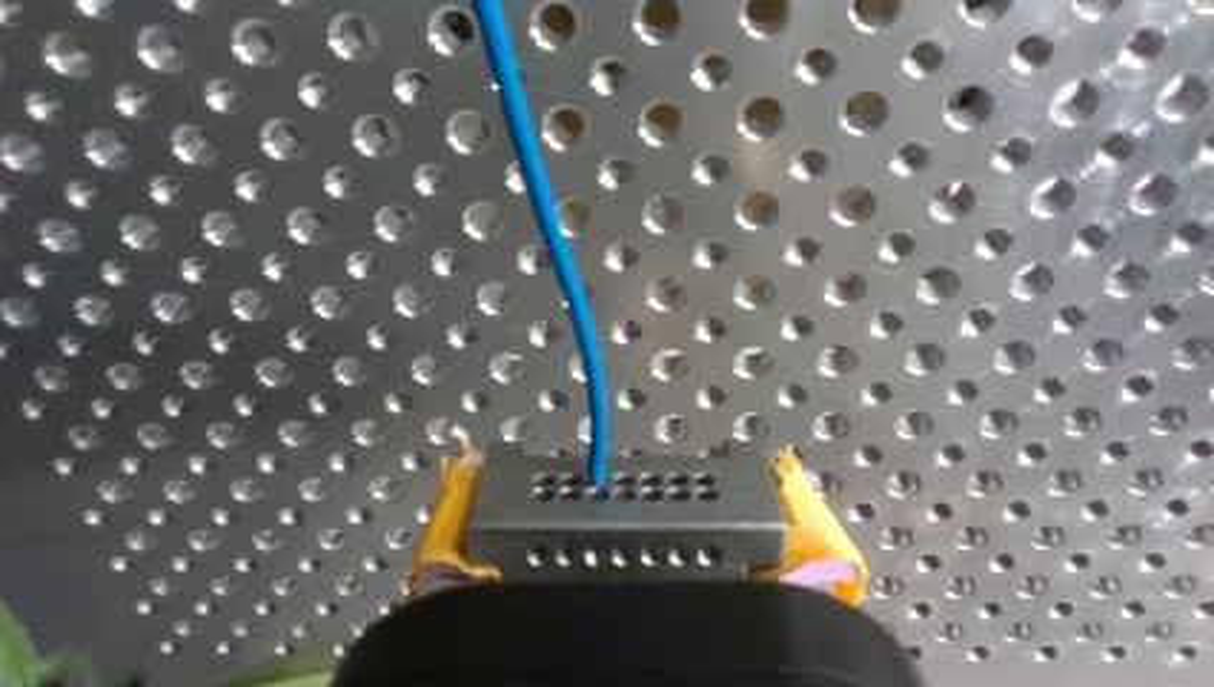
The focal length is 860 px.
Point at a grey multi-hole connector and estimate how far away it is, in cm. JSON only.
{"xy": [680, 522], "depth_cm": 11.2}
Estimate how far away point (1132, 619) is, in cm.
25.2
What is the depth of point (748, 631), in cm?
7.7
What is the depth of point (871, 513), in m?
0.236
